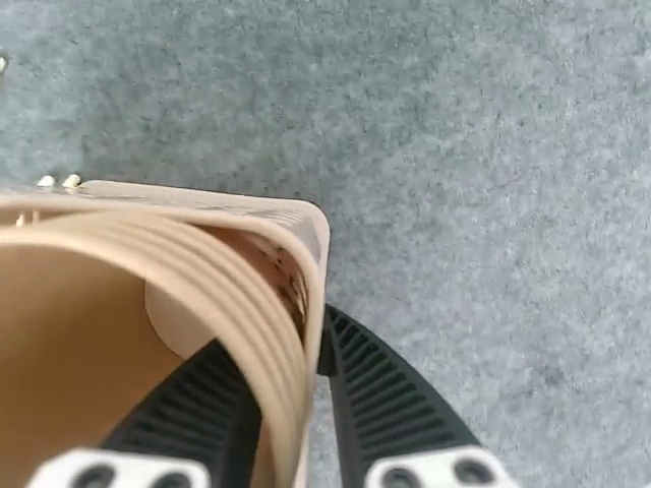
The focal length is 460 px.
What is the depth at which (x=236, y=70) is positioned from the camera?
25.6cm

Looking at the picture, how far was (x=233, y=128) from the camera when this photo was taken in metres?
0.258

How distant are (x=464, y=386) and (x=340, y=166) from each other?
0.513 ft

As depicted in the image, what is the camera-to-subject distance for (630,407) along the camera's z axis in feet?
0.990

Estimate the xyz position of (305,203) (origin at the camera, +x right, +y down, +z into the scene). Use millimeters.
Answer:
(-18, -24, 266)

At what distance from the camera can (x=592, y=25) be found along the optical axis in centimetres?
27.9

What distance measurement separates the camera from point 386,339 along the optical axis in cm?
27.8

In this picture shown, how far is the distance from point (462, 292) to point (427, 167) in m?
0.079

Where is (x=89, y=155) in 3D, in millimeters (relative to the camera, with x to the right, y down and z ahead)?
(-134, -49, 250)

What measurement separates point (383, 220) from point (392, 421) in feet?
0.623

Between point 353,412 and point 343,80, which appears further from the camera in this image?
point 343,80

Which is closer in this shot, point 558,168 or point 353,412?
point 353,412

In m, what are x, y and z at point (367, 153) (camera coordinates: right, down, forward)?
(0.018, -0.054, 0.268)

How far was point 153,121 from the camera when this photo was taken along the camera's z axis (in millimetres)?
253

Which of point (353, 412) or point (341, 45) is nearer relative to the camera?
point (353, 412)

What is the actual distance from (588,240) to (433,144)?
0.116 metres

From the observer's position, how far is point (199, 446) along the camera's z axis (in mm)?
83

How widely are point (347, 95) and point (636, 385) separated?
0.264m

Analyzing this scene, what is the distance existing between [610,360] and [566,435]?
2.23 inches

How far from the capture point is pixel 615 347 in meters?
0.297

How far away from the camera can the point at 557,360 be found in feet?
0.961
